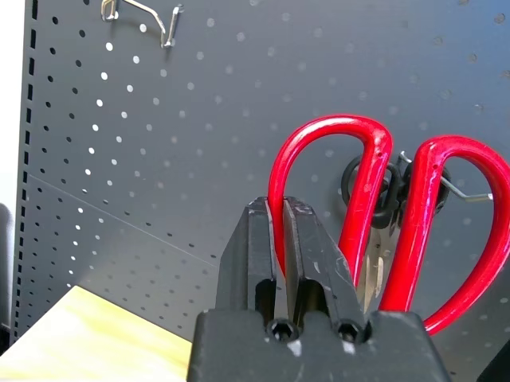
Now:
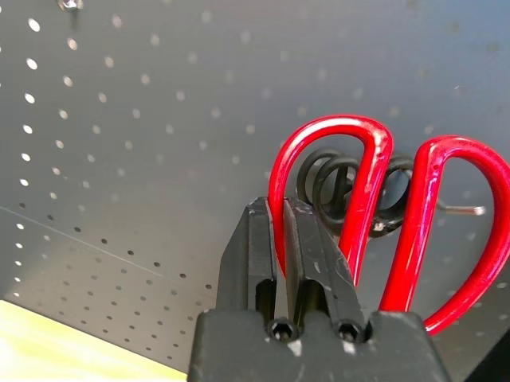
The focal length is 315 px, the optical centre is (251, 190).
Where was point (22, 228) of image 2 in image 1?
[102, 221]
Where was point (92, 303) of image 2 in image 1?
[153, 291]
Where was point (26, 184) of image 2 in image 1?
[110, 184]
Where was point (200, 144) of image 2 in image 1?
[259, 151]
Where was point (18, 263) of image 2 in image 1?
[94, 252]
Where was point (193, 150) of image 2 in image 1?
[252, 157]
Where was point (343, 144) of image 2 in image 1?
hidden
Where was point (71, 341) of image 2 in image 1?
[131, 324]
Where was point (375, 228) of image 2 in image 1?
hidden
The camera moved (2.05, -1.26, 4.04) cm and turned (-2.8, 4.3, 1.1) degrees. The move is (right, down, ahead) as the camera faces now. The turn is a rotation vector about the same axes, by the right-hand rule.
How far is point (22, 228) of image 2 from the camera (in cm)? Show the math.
In image 1: (102, 221)
Lens distortion: small
Without the rotation = (102, 221) rotated by (2.8, -4.3, -1.1) degrees = (73, 210)
Shift in x = 73 - 22 = 51 px
Pixels from centre = 73 - 251 = -178 px
Depth = (focal length * move right - pixels from centre * move ahead) / shift = (315 * 2.05 - (-178) * 4.04) / 51 = (645.75 - (-719.12)) / 51 = 1364.87 / 51 = 26.8 cm
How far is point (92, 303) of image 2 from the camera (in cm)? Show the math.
In image 1: (153, 291)
Lens distortion: small
Without the rotation = (153, 291) rotated by (2.8, -4.3, -1.1) degrees = (130, 279)
Shift in x = 130 - 92 = 38 px
Pixels from centre = 130 - 251 = -121 px
Depth = (focal length * move right - pixels from centre * move ahead) / shift = (315 * 2.05 - (-121) * 4.04) / 38 = (645.75 - (-488.84)) / 38 = 1134.59 / 38 = 29.9 cm
